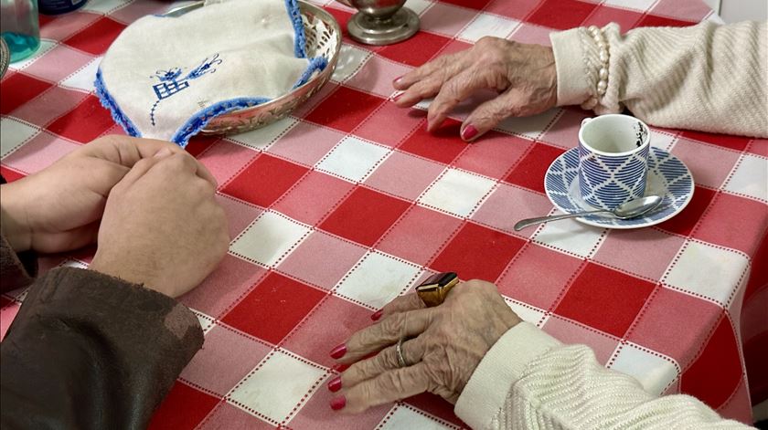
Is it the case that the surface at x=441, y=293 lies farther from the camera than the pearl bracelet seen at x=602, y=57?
no
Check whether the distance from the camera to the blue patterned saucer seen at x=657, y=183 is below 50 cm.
no
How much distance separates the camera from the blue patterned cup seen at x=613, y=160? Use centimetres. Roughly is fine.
approximately 109 cm
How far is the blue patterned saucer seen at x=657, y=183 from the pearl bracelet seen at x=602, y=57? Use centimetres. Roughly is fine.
approximately 13 cm
